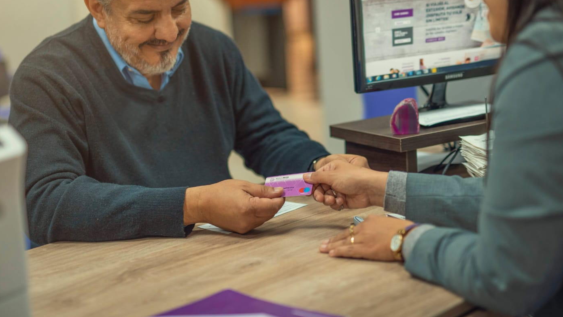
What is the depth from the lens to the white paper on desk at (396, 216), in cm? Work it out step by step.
Edge pixels: (385, 213), (405, 218)
Real size across the view ≈ 4.4 cm
Size in the image = √((405 − 385)² + (218 − 213)²) = 21 px
Focal length ≈ 600 px
Depth = focal length × real size / size in the image = 600 × 4.4 / 21 = 125.7 cm
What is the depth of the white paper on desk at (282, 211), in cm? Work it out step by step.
Edge pixels: (210, 230), (306, 204)
Real size across the view ≈ 22.4 cm
Size in the image = √((306 − 210)² + (230 − 204)²) = 99 px
Depth = focal length × real size / size in the image = 600 × 22.4 / 99 = 135.8 cm
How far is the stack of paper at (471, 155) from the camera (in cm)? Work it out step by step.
Edge pixels: (473, 135), (475, 177)
Real size across the view ≈ 9.6 cm
Size in the image = √((475 − 473)² + (177 − 135)²) = 42 px
Depth = focal length × real size / size in the image = 600 × 9.6 / 42 = 137.1 cm
